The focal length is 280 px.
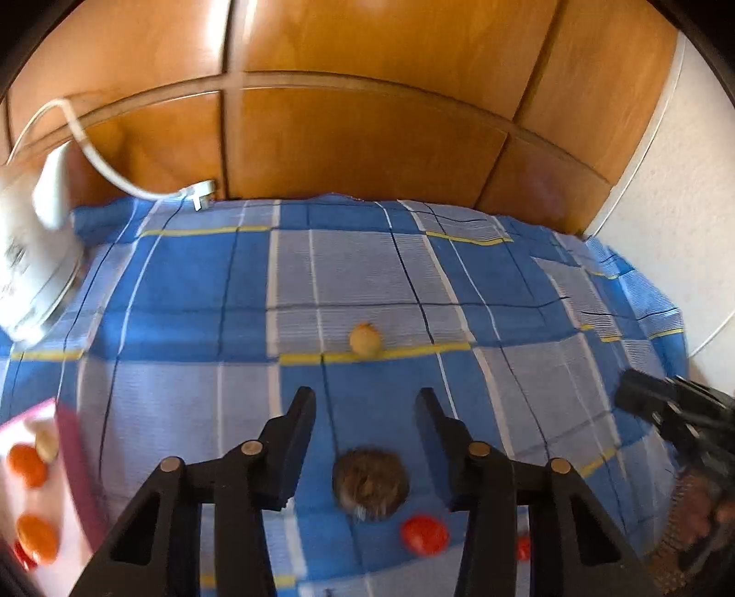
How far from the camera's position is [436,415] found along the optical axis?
0.092 m

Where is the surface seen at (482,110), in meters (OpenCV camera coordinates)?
(0.159, -0.284, 0.279)

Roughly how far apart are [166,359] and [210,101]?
0.908ft

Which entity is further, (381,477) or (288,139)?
(288,139)

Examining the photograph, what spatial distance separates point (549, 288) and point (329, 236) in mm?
282

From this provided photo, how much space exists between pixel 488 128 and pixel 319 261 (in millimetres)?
309

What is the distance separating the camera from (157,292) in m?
0.202

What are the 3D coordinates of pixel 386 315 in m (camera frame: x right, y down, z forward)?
(0.018, -0.004, 0.244)

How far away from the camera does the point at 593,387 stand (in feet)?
0.791

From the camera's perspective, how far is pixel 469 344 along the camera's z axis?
0.245m

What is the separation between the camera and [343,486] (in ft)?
0.463

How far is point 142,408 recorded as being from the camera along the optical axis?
0.480ft

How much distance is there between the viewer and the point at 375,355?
0.218 metres

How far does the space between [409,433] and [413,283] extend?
0.146 m

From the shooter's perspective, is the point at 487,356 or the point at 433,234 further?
the point at 433,234

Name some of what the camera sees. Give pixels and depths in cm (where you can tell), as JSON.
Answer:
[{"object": "pink-rimmed tray", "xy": [73, 459]}, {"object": "checked cloth", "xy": [183, 285], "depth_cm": 21.4}, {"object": "wooden panels", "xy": [367, 138], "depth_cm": 29.9}, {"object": "pale yellow fruit", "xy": [365, 339], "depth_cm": 20.6}, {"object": "small red fruit", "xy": [425, 535], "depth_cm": 12.9}, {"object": "white kettle", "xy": [32, 257]}]

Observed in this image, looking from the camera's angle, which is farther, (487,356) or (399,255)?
(399,255)

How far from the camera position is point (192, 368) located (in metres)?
0.176
